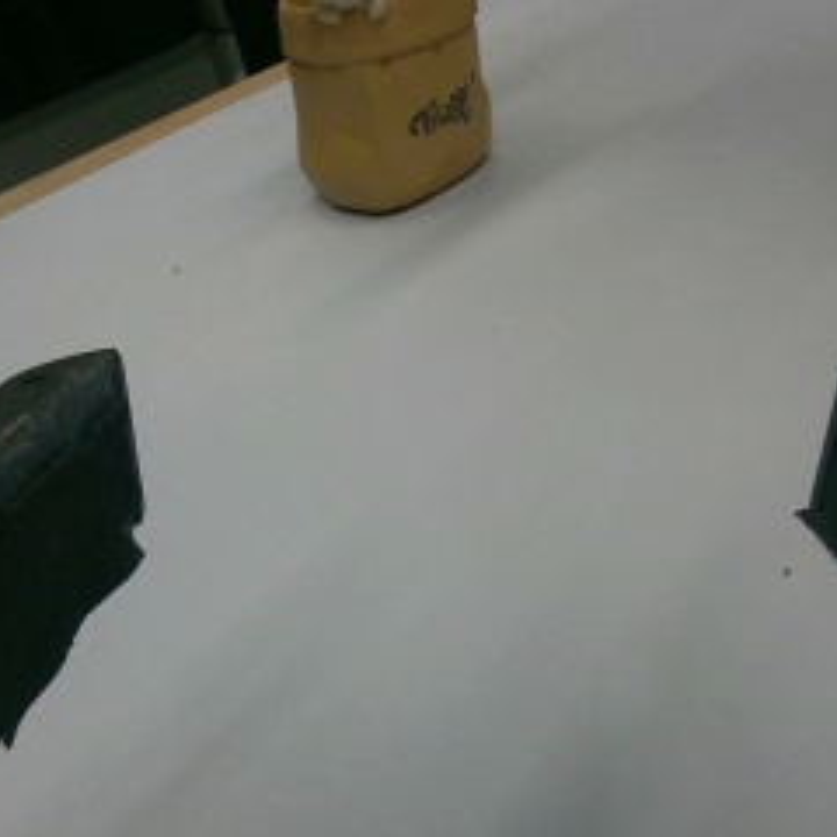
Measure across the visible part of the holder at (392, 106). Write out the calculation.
Physical size ~ 7.8 cm
Opposite edges: (297, 113), (487, 86)
Size in pixels = sqrt((487 - 297)**2 + (113 - 86)**2) = 192 px
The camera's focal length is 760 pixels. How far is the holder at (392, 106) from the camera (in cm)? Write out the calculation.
Depth = focal length * physical size / size in pixels = 760 * 7.8 / 192 = 30.9 cm
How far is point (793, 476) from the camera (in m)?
0.177
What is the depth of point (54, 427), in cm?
8.1
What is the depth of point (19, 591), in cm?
7.4
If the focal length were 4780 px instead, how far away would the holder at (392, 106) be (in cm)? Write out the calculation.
Depth = focal length * physical size / size in pixels = 4780 * 7.8 / 192 = 194.2 cm
